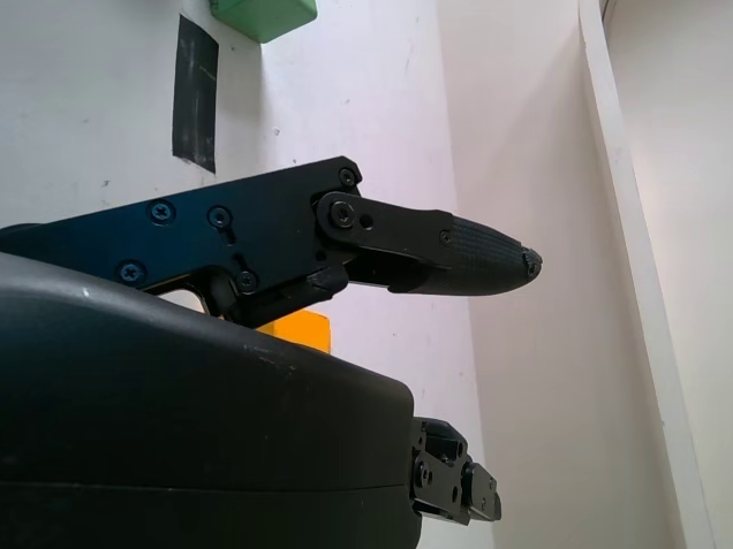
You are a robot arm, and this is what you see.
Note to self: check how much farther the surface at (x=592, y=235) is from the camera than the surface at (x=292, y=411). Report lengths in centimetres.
44.1 centimeters
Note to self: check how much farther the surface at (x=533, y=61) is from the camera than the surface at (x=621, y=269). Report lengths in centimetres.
11.7 centimeters
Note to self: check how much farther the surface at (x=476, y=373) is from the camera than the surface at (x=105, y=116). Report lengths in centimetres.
35.4 centimeters
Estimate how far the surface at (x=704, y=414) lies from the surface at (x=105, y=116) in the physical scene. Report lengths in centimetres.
63.4 centimeters
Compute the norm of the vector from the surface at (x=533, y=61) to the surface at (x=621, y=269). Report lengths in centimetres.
30.7 centimeters
